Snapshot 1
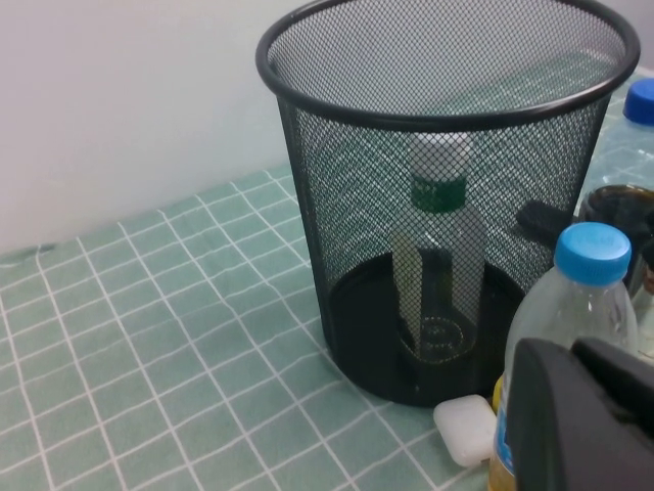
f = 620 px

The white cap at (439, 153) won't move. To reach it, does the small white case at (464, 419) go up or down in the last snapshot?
Up.
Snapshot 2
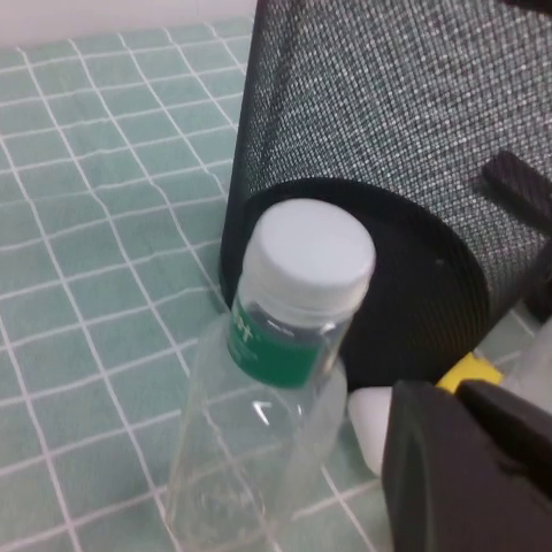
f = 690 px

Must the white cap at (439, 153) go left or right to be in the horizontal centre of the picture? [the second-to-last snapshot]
Left.
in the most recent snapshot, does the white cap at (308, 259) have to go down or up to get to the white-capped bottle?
Down.
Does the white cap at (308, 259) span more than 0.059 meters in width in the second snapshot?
No.
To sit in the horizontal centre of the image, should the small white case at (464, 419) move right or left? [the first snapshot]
Left.
